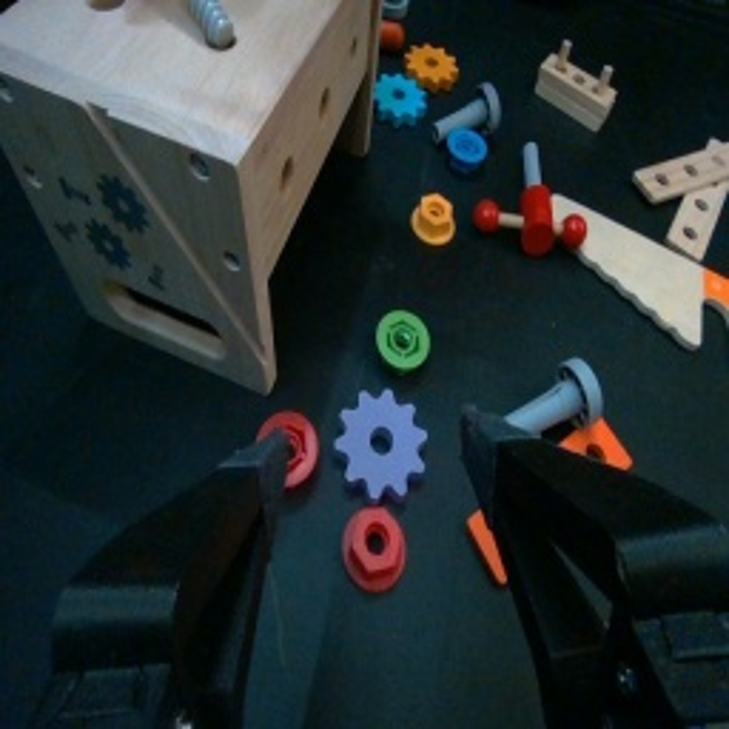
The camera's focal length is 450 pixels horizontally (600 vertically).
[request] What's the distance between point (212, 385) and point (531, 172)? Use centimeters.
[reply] 25cm
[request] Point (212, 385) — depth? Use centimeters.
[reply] 26cm
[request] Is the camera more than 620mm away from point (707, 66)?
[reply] no
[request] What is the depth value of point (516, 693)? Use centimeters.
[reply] 20cm
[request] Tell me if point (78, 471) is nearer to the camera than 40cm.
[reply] yes
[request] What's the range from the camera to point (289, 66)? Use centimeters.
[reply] 18cm
